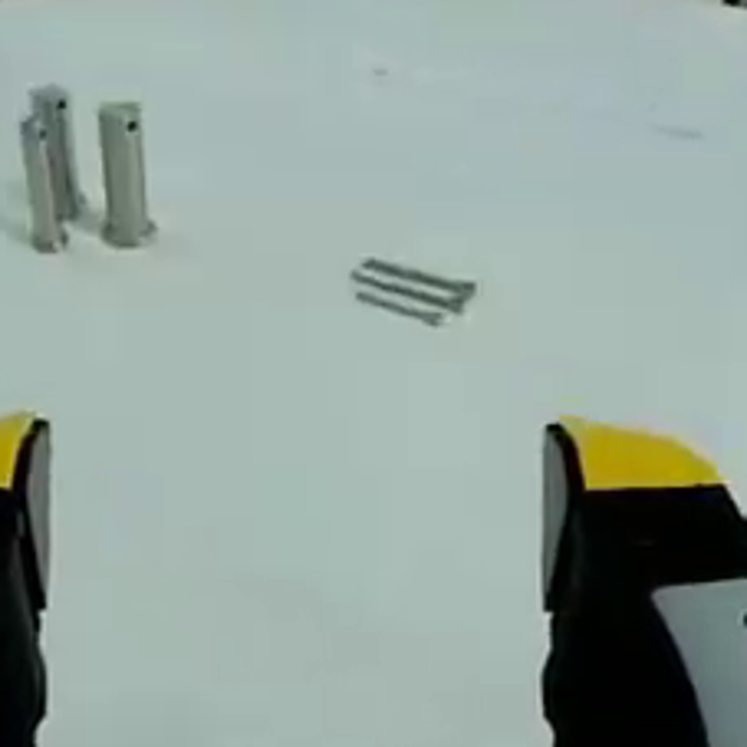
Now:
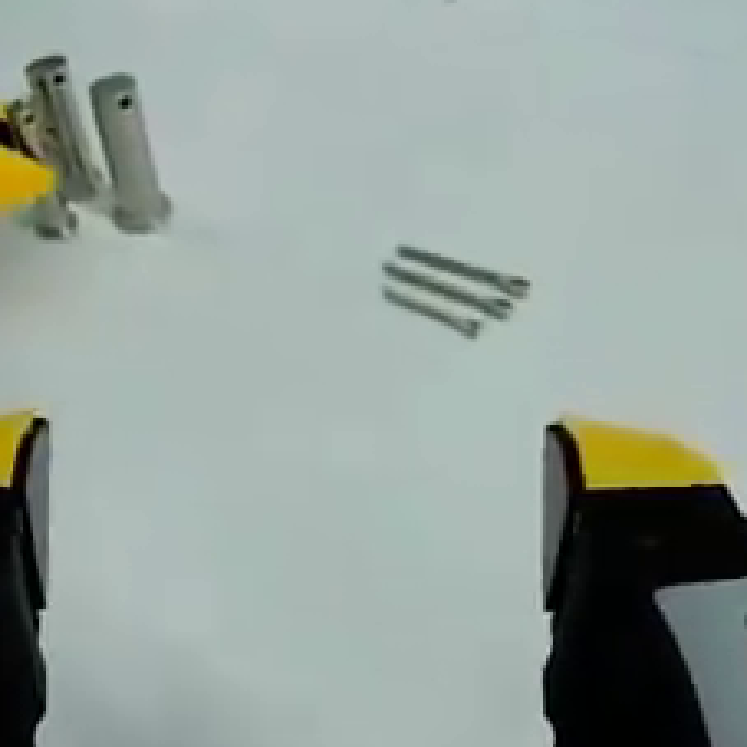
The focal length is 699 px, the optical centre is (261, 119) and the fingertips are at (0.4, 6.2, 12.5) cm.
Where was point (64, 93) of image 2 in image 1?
[64, 119]
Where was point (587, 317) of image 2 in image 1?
[528, 310]
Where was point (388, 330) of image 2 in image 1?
[359, 327]
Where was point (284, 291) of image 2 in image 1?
[267, 293]
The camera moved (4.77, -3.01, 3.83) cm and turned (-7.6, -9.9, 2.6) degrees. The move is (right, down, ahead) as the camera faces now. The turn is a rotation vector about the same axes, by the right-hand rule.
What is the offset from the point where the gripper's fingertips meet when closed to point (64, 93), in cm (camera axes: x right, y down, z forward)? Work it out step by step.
In image 1: (64, 119)
Lens distortion: small
Corrected for the turn = (64, 119) rotated by (7.6, 9.9, -2.6) degrees = (187, 33)
Parallax in x = 187 − 64 = 123 px
Pixels from centre = 187 − 261 = -74 px
Depth = (focal length × move right − pixels from centre × move ahead) ÷ parallax = (699 × 4.77 − (-74) × 3.83) ÷ 123 = (3334.23 − (-283.42)) ÷ 123 = 3617.65 ÷ 123 = 29.4 cm
Right of the camera ≈ -8.5 cm
Down from the camera ≈ -1.1 cm
Offset = (right, down, depth) − fingertips = (-8.5, -1.1, 29.4) − (0.4, 6.2, 12.5) = (-8.9, -7.3, 16.9) cm
Would the fingertips close on that exact spot? no
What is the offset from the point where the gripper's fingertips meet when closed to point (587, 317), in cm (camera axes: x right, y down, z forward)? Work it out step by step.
In image 1: (528, 310)
Lens distortion: large, but it mostly cancels out here
Corrected for the turn = (528, 310) rotated by (7.6, 9.9, -2.6) degrees = (675, 209)
Parallax in y = 209 − 317 = -108 px
Pixels from centre = 209 − 119 = 90 px
Depth = (focal length × move down − pixels from centre × move ahead) ÷ parallax = (699 × (-3.01) − 90 × 3.83) ÷ (-108) = (-2103.99 − 344.7) ÷ (-108) = -2448.69 ÷ (-108) = 22.7 cm
Right of the camera ≈ 11.9 cm
Down from the camera ≈ 7.2 cm
Offset = (right, down, depth) − fingertips = (11.9, 7.2, 22.7) − (0.4, 6.2, 12.5) = (11.5, 1.0, 10.2) cm
Would the fingertips close on that exact spot? no
